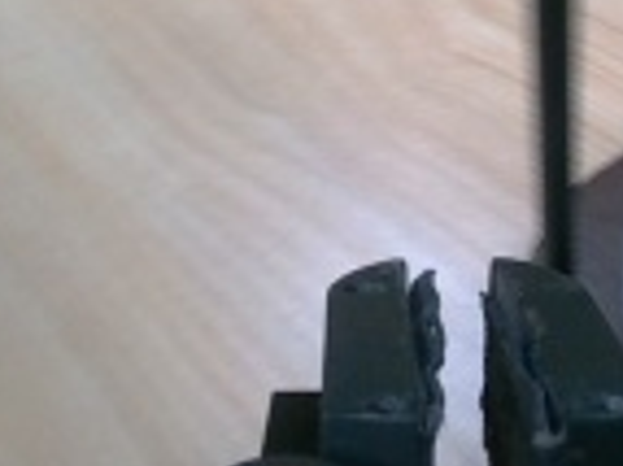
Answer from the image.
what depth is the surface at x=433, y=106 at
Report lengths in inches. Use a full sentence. The camera sees the surface at x=433, y=106 at a depth of 9.4 inches.
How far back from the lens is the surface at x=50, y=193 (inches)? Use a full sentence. From where the picture was taken, the surface at x=50, y=193 is about 9.6 inches away.
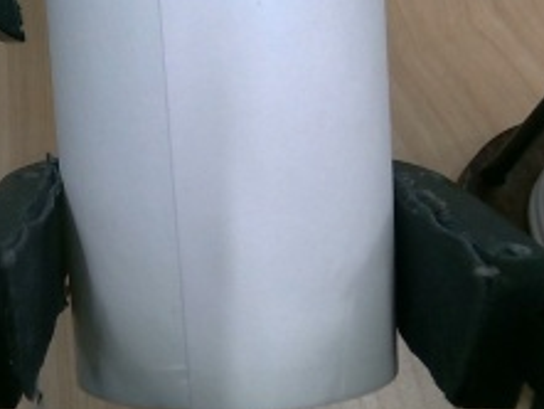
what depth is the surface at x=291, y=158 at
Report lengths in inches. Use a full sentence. The camera sees the surface at x=291, y=158 at a depth of 3.0 inches.
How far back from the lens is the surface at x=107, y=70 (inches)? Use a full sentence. From where the picture was taken, the surface at x=107, y=70 is about 2.9 inches away.
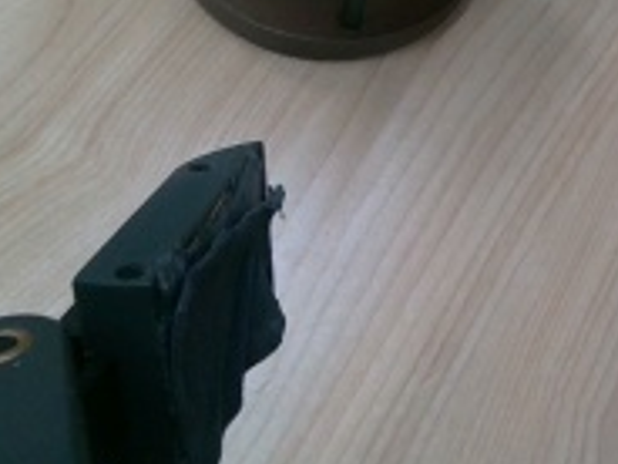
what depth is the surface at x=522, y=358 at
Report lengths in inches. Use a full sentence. The camera sees the surface at x=522, y=358 at a depth of 7.9 inches.
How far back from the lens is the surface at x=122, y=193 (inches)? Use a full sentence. From where the picture was taken, the surface at x=122, y=193 is about 8.6 inches away.
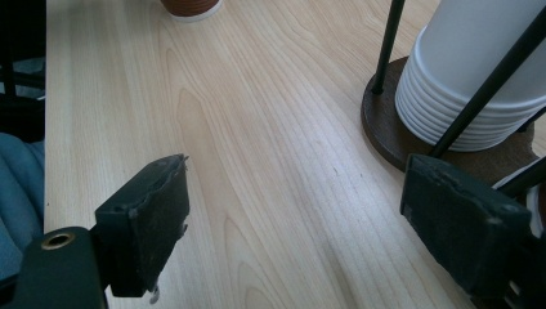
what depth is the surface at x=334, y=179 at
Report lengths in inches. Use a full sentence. The camera sees the surface at x=334, y=179 at a depth of 7.4 inches.
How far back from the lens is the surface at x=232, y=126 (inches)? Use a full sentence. From where the picture was taken, the surface at x=232, y=126 is about 8.7 inches away.
